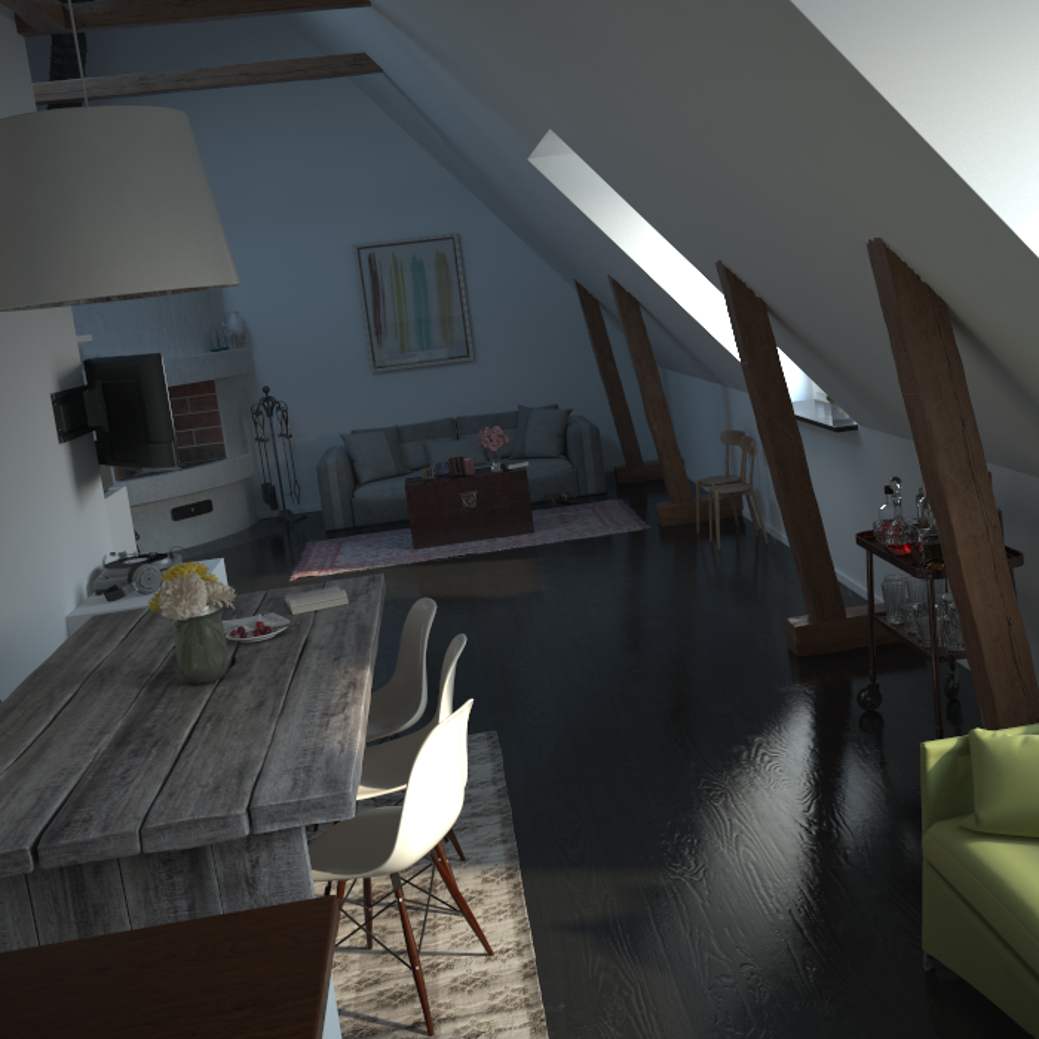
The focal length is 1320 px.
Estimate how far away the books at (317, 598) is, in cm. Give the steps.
Edges: (287, 605), (347, 594)
True span: about 22.6 cm
Span in the image = sqrt((347 - 287)^2 + (605 - 594)^2) = 61 px
Distance = focal length * true span / span in the image = 1320 * 22.6 / 61 = 489.0 cm
